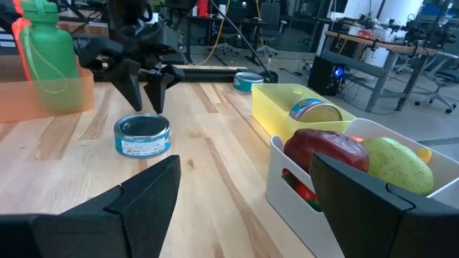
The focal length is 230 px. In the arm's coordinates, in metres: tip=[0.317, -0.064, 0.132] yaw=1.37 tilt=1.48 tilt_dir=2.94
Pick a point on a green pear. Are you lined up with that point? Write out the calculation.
Green pear: pixel (397, 167)
Going straight down, the gripper lands: below the picture
Gap right in the picture ≈ 0.157 m
Gap up in the picture ≈ 0.094 m
Picture right, in the arm's axes = (cos(yaw), sin(yaw)) = (cos(1.37), sin(1.37)) = (0.199, 0.980)
Picture up, in the arm's axes = (-sin(yaw), cos(yaw)) = (-0.980, 0.199)
Move = gap right * picture right + gap up * picture up = 0.157 * (0.199, 0.980) + 0.094 * (-0.980, 0.199) = (-0.061, 0.173) m
Target = tip + move = (0.317, -0.064) + (-0.061, 0.173) = (0.256, 0.109) m
Length of the move = sqrt((-0.061)^2 + 0.173^2) = 0.183 m
Lined up (within 0.02 m)? 0.183 >= 0.02, so no
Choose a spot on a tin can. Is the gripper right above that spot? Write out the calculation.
Tin can: pixel (311, 111)
Going straight down, the gripper lands: below the picture
Gap right in the picture ≈ 0.130 m
Gap up in the picture ≈ 0.264 m
Picture right, in the arm's axes = (cos(yaw), sin(yaw)) = (cos(1.37), sin(1.37)) = (0.199, 0.980)
Picture up, in the arm's axes = (-sin(yaw), cos(yaw)) = (-0.980, 0.199)
Move = gap right * picture right + gap up * picture up = 0.130 * (0.199, 0.980) + 0.264 * (-0.980, 0.199) = (-0.233, 0.180) m
Target = tip + move = (0.317, -0.064) + (-0.233, 0.180) = (0.084, 0.116) m
Length of the move = sqrt((-0.233)^2 + 0.180^2) = 0.294 m
Lined up (within 0.02 m)? 0.294 >= 0.02, so no
